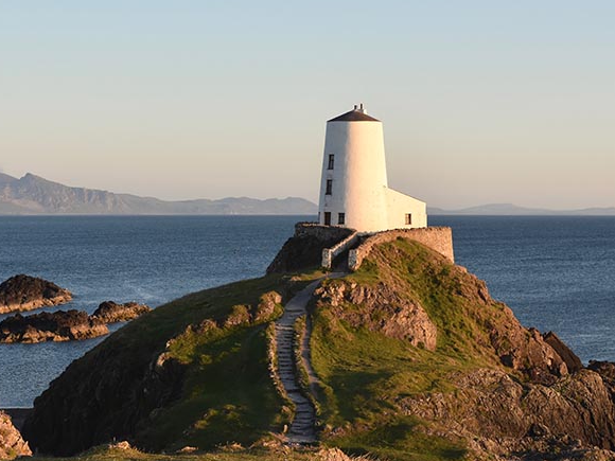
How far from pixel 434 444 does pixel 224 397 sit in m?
11.0

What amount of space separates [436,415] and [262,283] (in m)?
19.9

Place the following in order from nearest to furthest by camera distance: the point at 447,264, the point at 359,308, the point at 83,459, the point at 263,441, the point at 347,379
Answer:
the point at 83,459 < the point at 263,441 < the point at 347,379 < the point at 359,308 < the point at 447,264

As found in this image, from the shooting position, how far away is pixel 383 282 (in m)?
57.8

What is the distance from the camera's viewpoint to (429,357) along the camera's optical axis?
173ft

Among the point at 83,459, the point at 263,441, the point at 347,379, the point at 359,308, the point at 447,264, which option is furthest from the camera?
the point at 447,264

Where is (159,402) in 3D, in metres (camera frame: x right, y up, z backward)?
(-7.58, -8.81, -47.91)

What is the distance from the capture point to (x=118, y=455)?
30.5 meters

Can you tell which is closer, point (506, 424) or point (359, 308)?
point (506, 424)

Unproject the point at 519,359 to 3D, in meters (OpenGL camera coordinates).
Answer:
(13.51, -8.27, -59.09)

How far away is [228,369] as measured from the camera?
1909 inches

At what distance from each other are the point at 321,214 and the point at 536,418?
2924 cm

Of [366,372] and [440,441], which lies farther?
[366,372]

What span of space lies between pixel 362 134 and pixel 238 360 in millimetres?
27006

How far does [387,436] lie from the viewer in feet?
132

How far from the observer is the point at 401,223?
73901 mm

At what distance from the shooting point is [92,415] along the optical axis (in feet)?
175

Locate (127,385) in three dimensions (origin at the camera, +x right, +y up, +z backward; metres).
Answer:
(-10.22, -8.81, -53.19)

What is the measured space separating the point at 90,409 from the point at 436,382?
66.2 ft

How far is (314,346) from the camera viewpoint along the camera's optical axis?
4994cm

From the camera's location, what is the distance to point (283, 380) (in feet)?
151

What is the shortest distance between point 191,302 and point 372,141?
19.9m
